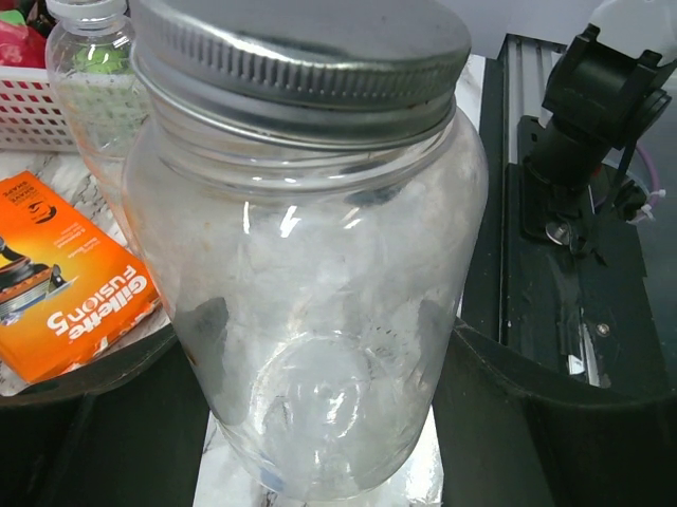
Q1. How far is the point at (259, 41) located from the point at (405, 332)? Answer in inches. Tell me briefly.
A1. Just about 2 inches.

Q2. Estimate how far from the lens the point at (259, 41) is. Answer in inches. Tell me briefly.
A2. 2 inches or so.

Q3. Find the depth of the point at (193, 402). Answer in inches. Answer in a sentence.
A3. It's roughly 5 inches from the lens.

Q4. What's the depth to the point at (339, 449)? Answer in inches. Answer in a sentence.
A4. The depth is 4 inches.

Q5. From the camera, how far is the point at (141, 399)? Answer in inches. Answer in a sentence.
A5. Its depth is about 3 inches.

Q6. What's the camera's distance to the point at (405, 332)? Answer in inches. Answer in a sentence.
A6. It's roughly 3 inches from the lens.

